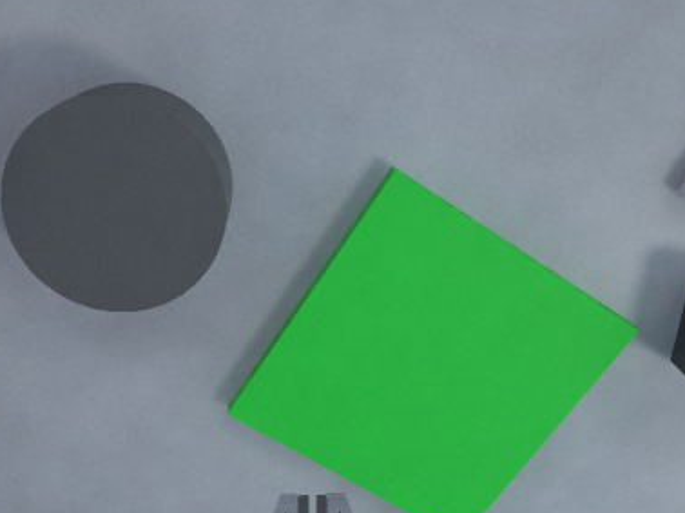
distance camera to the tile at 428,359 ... 0.233 m
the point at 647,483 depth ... 0.259 m
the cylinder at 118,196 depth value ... 0.192 m
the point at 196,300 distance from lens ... 0.229 m
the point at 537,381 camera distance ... 0.237 m
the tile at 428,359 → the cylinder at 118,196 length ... 0.099 m
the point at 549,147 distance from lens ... 0.223 m
